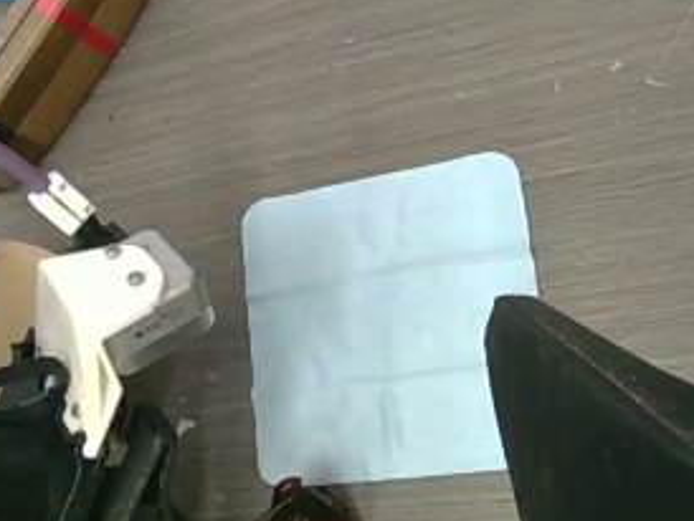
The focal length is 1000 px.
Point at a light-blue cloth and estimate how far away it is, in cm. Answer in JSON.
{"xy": [378, 274], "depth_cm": 45.3}
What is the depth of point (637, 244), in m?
0.41
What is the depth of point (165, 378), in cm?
49.0
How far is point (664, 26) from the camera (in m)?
0.42
